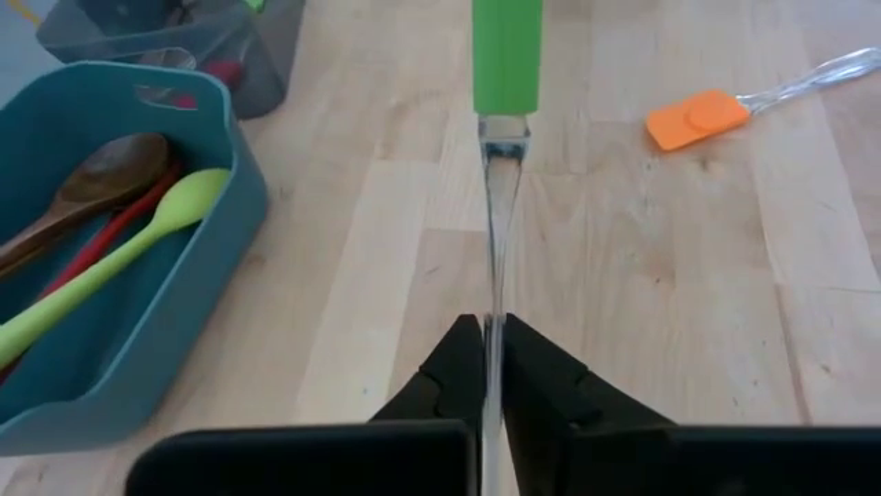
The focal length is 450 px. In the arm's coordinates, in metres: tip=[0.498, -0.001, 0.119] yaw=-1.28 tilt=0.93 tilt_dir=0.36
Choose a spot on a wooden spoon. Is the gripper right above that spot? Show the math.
Wooden spoon: at (124, 167)
Spot straight below the gripper: (493, 430)
Gap right in the picture ≈ -0.220 m
Gap up in the picture ≈ 0.154 m
Picture right, in the arm's axes = (cos(yaw), sin(yaw)) = (cos(-1.28), sin(-1.28)) = (0.287, -0.958)
Picture up, in the arm's axes = (-sin(yaw), cos(yaw)) = (0.958, 0.287)
Move = gap right * picture right + gap up * picture up = -0.220 * (0.287, -0.958) + 0.154 * (0.958, 0.287) = (0.084, 0.255) m
Goal = tip + move = (0.498, -0.001) + (0.084, 0.255) = (0.582, 0.254) m
Length of the move = sqrt(0.084^2 + 0.255^2) = 0.268 m
Lined up (within 0.02 m)? 0.268 >= 0.02, so no
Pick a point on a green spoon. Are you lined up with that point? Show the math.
Green spoon: at (185, 205)
Spot straight below the gripper: (493, 430)
Gap right in the picture ≈ -0.176 m
Gap up in the picture ≈ 0.126 m
Picture right, in the arm's axes = (cos(yaw), sin(yaw)) = (cos(-1.28), sin(-1.28)) = (0.287, -0.958)
Picture up, in the arm's axes = (-sin(yaw), cos(yaw)) = (0.958, 0.287)
Move = gap right * picture right + gap up * picture up = -0.176 * (0.287, -0.958) + 0.126 * (0.958, 0.287) = (0.070, 0.205) m
Goal = tip + move = (0.498, -0.001) + (0.070, 0.205) = (0.568, 0.204) m
Length of the move = sqrt(0.070^2 + 0.205^2) = 0.217 m
Lined up (within 0.02 m)? 0.217 >= 0.02, so no
